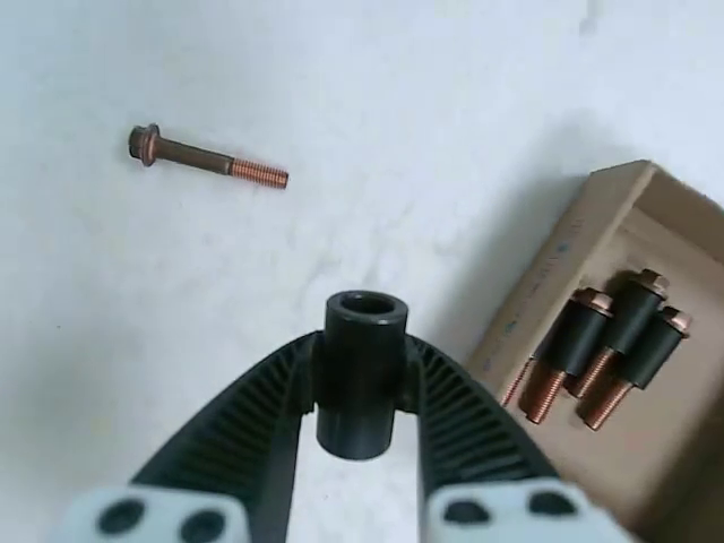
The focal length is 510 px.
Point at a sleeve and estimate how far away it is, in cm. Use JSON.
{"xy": [362, 390], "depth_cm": 12.2}
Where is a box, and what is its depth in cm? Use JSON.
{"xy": [543, 266], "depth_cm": 24.4}
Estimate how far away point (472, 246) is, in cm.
26.0
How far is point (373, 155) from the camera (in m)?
0.25
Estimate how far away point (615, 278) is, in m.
0.26
